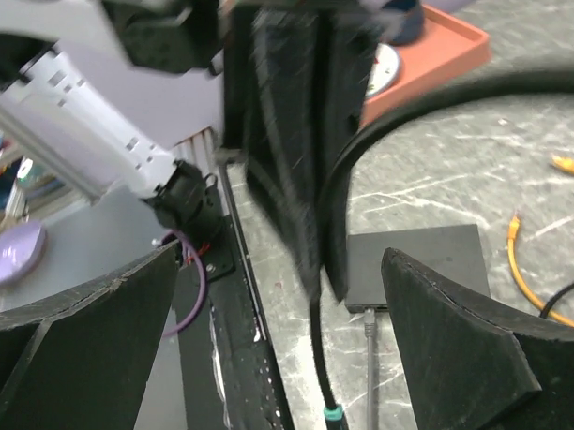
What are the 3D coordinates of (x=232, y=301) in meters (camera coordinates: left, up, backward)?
(0.079, -0.124, -0.535)

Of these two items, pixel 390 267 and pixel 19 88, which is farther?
pixel 19 88

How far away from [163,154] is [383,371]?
391 millimetres

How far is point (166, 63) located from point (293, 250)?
0.515 ft

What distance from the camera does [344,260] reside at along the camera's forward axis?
172mm

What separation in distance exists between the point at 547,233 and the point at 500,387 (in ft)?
1.475

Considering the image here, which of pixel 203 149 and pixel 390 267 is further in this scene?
pixel 203 149

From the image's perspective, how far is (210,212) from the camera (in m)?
0.606

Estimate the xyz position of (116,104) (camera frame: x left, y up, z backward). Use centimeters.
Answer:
(34.2, 22.2, -73.7)

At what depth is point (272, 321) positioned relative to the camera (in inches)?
19.48

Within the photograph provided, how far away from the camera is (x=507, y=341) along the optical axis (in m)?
0.062

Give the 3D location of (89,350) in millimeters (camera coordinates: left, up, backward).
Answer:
(46, -32, -87)

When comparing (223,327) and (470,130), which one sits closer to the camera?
(223,327)

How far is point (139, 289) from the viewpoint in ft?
0.372

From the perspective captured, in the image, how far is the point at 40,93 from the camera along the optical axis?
0.396 meters

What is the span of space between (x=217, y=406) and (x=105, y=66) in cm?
61.4

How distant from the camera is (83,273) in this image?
0.695m

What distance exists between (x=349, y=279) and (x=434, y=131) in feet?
0.953

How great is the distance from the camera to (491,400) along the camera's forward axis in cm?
6.8

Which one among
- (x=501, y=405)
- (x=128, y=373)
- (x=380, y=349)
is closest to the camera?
(x=501, y=405)

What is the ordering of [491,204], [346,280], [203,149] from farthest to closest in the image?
[203,149] > [491,204] > [346,280]

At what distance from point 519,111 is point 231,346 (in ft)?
1.758

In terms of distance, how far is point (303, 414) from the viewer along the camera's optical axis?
0.413 metres
